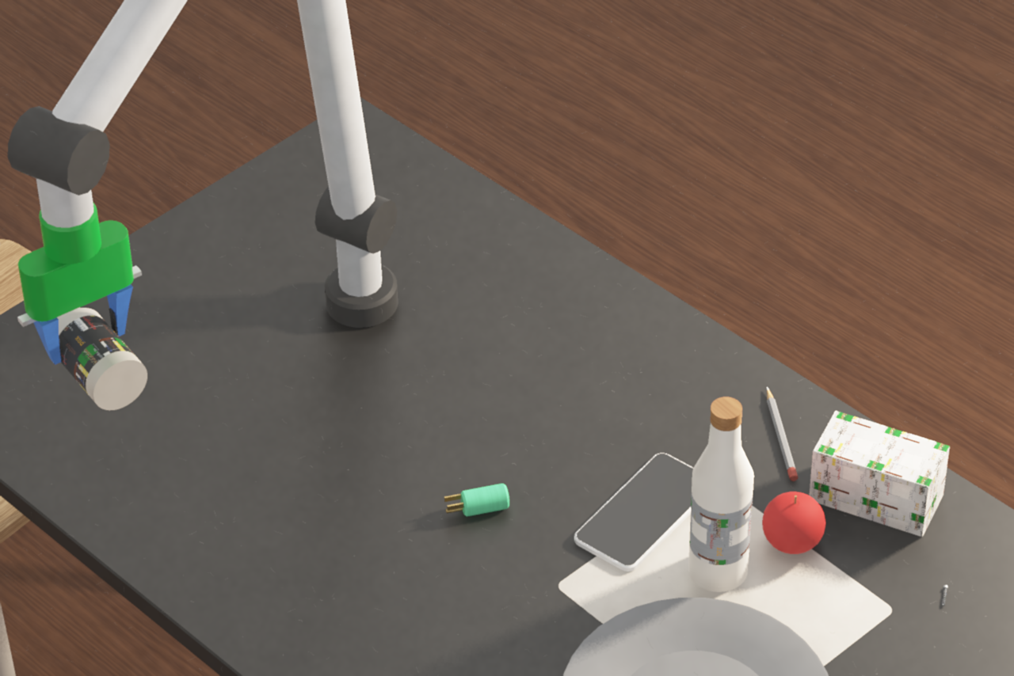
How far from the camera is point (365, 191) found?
3023mm

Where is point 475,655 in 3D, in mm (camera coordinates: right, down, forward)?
(-31, 313, 2793)

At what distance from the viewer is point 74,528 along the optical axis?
2.926 m

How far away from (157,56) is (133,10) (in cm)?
240.3

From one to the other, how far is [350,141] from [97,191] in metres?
1.776

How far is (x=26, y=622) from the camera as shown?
398.1 cm

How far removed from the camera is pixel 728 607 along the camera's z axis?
2.808 metres

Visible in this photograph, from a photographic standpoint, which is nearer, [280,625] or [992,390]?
[280,625]

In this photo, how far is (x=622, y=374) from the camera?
121.26 inches

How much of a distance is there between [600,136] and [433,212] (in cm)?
149.6

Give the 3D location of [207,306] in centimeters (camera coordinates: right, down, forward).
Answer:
(-33.5, -3.5, 316.9)

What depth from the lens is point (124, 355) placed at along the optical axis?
263.5 centimetres

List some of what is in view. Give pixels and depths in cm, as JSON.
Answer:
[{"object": "plug", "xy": [480, 500], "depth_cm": 291.4}, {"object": "box", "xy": [878, 472], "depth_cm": 286.5}]

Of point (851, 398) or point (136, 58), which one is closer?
point (136, 58)

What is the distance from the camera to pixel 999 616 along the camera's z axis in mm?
2819

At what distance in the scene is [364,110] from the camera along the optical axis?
134.64 inches

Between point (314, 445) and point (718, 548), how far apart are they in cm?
47.0

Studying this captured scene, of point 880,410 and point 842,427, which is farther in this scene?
point 880,410
